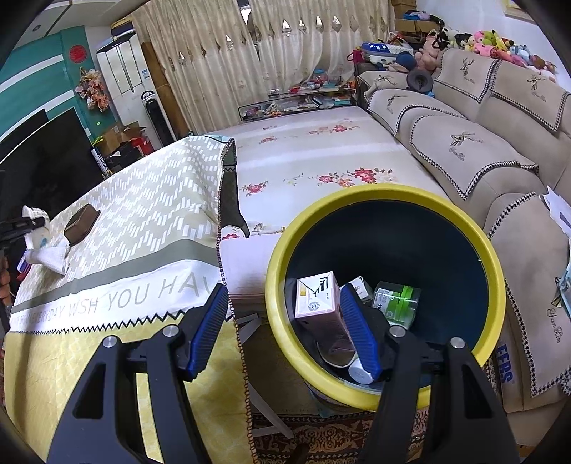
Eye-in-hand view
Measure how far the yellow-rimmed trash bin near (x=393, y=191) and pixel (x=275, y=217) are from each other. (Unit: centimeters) They're about 75.9 centimeters apart.
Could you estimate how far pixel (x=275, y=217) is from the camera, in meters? Roughly 0.971 meters from the viewpoint.
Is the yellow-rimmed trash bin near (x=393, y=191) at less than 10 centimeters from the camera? no
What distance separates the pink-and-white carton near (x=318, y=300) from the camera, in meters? Somewhere near 0.197 meters.
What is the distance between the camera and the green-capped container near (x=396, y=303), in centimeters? Close to 27.2 centimeters.
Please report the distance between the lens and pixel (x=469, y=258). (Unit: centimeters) It's about 17.2 centimeters away.
